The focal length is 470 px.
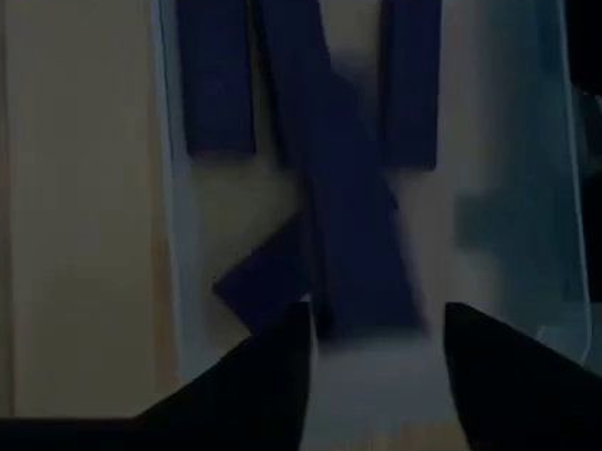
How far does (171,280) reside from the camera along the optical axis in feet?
0.594

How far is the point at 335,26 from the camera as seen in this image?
0.656 ft

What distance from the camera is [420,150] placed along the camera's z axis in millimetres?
193

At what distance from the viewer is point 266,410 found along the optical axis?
65mm

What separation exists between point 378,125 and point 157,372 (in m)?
0.132

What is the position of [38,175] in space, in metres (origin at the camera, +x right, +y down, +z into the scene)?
(-0.094, -0.018, 0.173)

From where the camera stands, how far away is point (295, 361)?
0.267ft

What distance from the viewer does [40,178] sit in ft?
0.568

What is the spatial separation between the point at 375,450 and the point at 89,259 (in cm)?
14.1

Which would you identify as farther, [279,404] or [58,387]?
[58,387]

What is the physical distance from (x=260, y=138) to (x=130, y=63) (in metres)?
0.056

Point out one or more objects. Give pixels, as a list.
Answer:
- clear bin [572, 196]
- blurred purple block [354, 226]

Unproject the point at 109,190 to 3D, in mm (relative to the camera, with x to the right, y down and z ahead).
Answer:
(-71, -13, 178)

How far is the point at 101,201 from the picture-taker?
17.7 centimetres

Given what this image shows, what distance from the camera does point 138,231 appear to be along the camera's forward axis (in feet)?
0.590

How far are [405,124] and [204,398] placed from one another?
6.13 inches

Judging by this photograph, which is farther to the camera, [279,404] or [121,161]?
[121,161]
